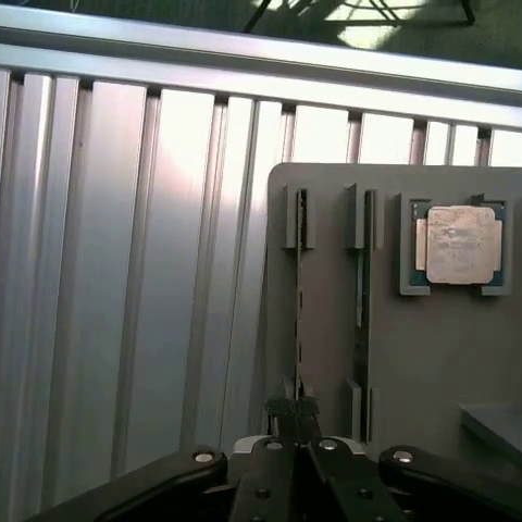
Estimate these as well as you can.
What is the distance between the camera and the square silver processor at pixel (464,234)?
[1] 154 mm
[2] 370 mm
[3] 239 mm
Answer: [3] 239 mm
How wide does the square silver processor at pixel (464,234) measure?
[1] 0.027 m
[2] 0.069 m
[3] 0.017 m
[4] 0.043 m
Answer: [4] 0.043 m
